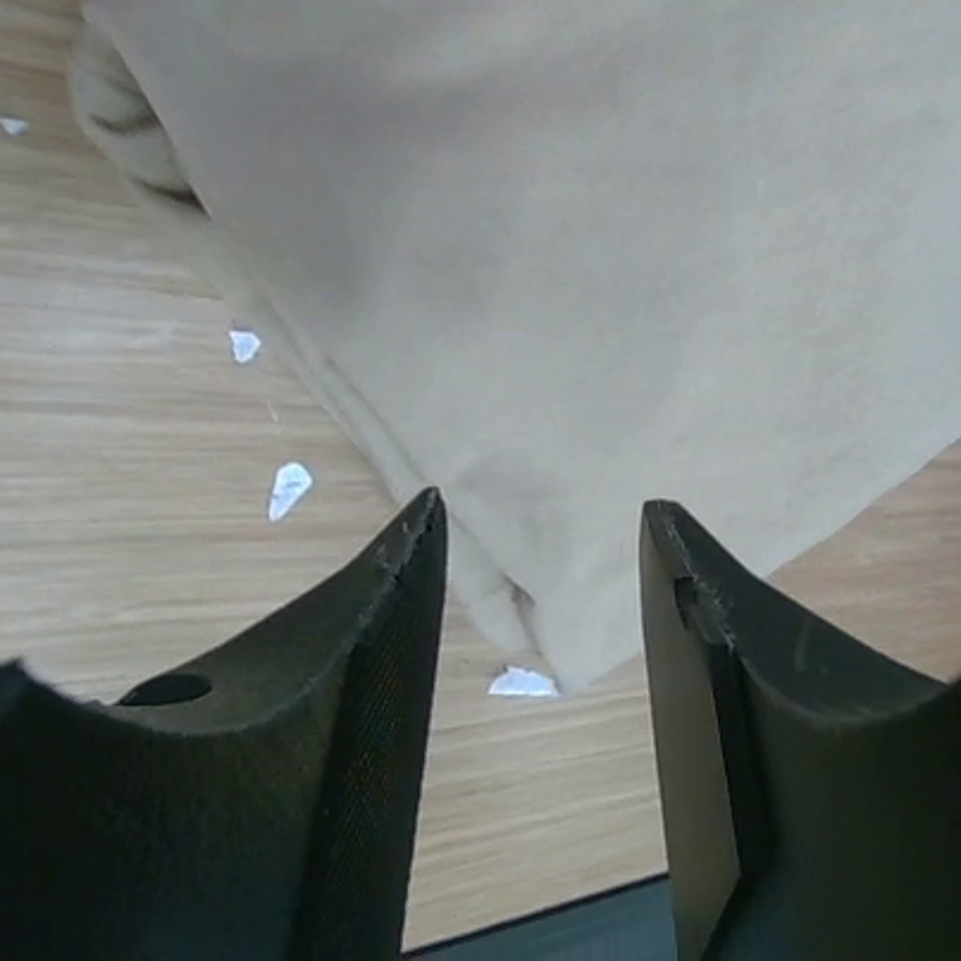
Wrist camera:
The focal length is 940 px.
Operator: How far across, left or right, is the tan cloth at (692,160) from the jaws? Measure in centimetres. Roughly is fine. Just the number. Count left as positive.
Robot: -3
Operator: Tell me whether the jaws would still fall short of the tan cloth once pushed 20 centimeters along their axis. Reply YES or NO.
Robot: NO
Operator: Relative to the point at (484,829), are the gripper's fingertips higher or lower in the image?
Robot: higher
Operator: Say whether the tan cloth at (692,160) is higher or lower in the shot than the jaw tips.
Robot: higher
